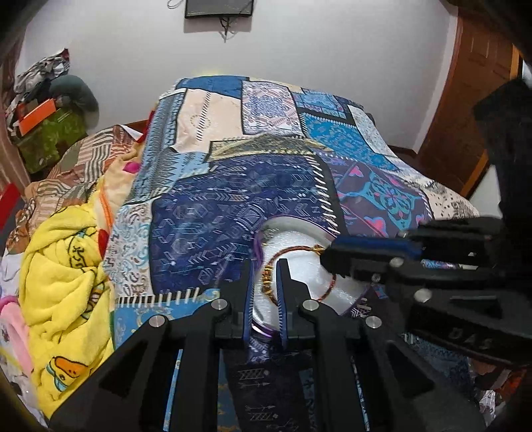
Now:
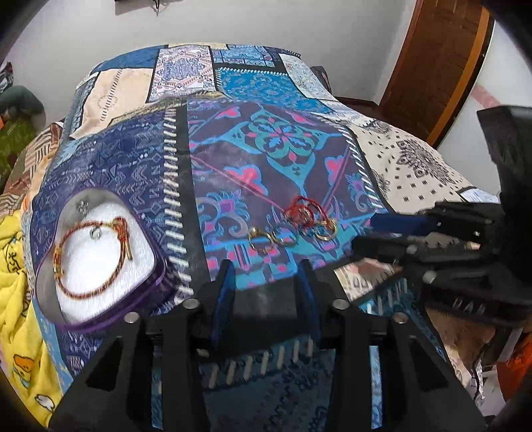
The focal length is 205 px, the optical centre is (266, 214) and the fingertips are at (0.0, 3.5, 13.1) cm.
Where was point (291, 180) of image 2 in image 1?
[400, 230]
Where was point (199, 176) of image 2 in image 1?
[349, 221]
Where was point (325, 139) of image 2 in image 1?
[413, 201]
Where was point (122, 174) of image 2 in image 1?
[285, 206]
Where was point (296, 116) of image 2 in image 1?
[391, 179]
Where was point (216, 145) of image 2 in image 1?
[357, 199]
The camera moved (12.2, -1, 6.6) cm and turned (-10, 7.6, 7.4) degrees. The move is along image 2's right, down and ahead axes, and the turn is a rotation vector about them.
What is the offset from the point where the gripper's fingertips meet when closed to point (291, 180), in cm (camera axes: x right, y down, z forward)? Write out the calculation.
Match in image 1: (400, 230)
Lens distortion: too large to triangulate
Depth by eye ≈ 18.3 cm
Right of the camera = (x - centre x) · depth / focal length = (291 - 266) · 18.3 / 205 = 2.2 cm
Down from the camera = (y - centre y) · depth / focal length = (180 - 214) · 18.3 / 205 = -3.0 cm
Offset = (right, down, depth) - fingertips = (2.2, -3.0, 18.3) - (0.0, 3.5, 13.1) = (2.2, -6.5, 5.2) cm
Between the fingers? no
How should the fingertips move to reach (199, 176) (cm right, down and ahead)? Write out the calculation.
Match in image 1: (349, 221)
Lens distortion: too large to triangulate
Depth by eye ≈ 16.7 cm
Right of the camera ≈ -5.8 cm
Down from the camera ≈ -3.2 cm
Offset = (right, down, depth) - fingertips = (-5.8, -3.2, 16.7) - (0.0, 3.5, 13.1) = (-5.8, -6.7, 3.6) cm
Between the fingers? no
